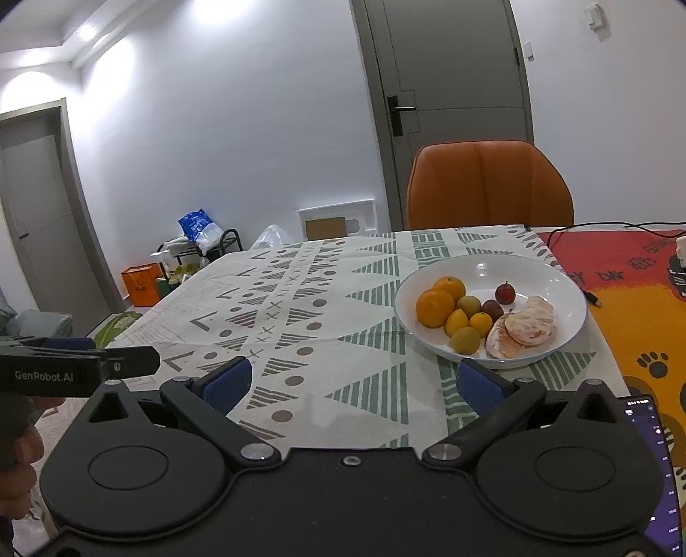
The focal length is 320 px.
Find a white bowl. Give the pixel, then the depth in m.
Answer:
(558, 274), 0.320 m

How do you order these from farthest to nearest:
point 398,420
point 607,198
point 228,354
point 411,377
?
1. point 607,198
2. point 228,354
3. point 411,377
4. point 398,420

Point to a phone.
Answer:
(669, 495)

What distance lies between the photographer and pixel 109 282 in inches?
85.97

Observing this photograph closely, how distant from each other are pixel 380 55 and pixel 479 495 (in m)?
1.880

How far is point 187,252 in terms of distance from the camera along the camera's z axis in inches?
79.98

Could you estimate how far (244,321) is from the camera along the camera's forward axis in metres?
0.419

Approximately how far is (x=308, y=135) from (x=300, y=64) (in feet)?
1.458

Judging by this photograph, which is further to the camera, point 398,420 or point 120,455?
point 398,420

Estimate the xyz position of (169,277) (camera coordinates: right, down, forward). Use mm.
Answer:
(-1343, -41, 2087)

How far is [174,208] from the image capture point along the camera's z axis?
2039mm

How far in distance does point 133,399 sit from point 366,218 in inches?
71.99

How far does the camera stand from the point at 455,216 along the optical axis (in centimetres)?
80.5

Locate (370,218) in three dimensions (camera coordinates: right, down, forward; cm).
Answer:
(10.6, -37.2, 184.1)

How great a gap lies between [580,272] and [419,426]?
35.2cm

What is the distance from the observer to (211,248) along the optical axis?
1932 millimetres

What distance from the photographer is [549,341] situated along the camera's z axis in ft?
0.841

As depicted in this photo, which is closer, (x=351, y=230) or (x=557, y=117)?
(x=557, y=117)

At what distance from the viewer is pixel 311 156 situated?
1751mm
